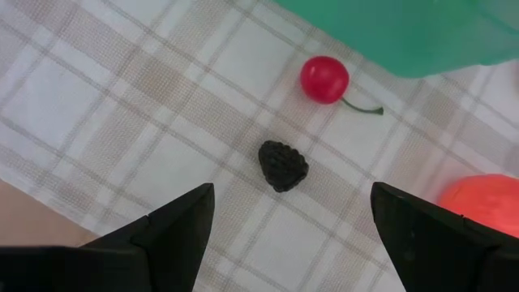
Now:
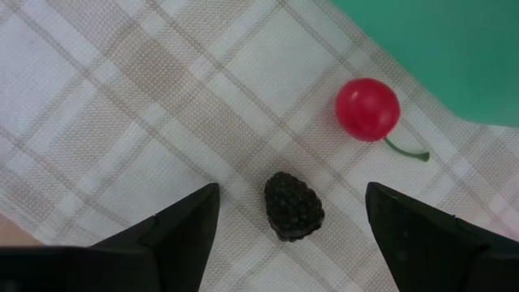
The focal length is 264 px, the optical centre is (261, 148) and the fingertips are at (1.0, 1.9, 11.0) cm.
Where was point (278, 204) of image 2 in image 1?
[269, 162]
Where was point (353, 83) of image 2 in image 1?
[309, 62]
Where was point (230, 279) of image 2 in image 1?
[244, 236]
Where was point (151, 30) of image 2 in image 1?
[150, 50]
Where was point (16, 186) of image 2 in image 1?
[62, 188]
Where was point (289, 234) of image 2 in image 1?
[282, 183]
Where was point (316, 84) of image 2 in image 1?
[284, 70]
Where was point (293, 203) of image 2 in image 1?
[280, 159]
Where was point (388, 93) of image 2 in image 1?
[336, 64]
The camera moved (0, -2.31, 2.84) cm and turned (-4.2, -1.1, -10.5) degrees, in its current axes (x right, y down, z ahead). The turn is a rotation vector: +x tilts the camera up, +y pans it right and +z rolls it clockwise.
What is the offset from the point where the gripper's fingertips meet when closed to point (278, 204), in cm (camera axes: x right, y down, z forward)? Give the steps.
Same point in image 1: (269, 162)
Lens distortion: small
Corrected for the turn = (269, 162) rotated by (4.2, 1.1, 10.5) degrees = (273, 144)
Disparity in y = 144 − 204 = -60 px
Pixels from centre = 144 − 148 = -4 px
Depth = (focal length × move down − pixels from centre × move ahead) ÷ disparity = (264 × (-2.31) − (-4) × 2.84) ÷ (-60) = (-609.84 − (-11.36)) ÷ (-60) = -598.48 ÷ (-60) = 10.0 cm
Right of the camera = (x − centre x) × depth ÷ focal length = (278 − 261) × 10.0 ÷ 264 = 0.6 cm
Down from the camera = (y − centre y) × depth ÷ focal length = (204 − 148) × 10.0 ÷ 264 = 2.1 cm
From the fingertips = (right, down, depth) − fingertips = (0.6, 2.1, 10.0) − (1.0, 1.9, 11.0) = (-0.4, 0.2, -1.0) cm
Would closing now pinch that exact spot? yes
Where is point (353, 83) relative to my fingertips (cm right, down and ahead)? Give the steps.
Same point in image 1: (309, 62)
Lens distortion: small
Corrected for the turn = (309, 62) rotated by (4.2, 1.1, 10.5) degrees = (333, 51)
Disparity in y = 51 − 83 = -32 px
Pixels from centre = 51 − 148 = -97 px
Depth = (focal length × move down − pixels from centre × move ahead) ÷ disparity = (264 × (-2.31) − (-97) × 2.84) ÷ (-32) = (-609.84 − (-275.48)) ÷ (-32) = -334.36 ÷ (-32) = 10.4 cm
Right of the camera = (x − centre x) × depth ÷ focal length = (353 − 261) × 10.4 ÷ 264 = 3.6 cm
Down from the camera = (y − centre y) × depth ÷ focal length = (83 − 148) × 10.4 ÷ 264 = -2.6 cm
From the fingertips = (right, down, depth) − fingertips = (3.6, -2.6, 10.4) − (1.0, 1.9, 11.0) = (2.6, -4.5, -0.6) cm
Would closing now pinch that exact spot? no
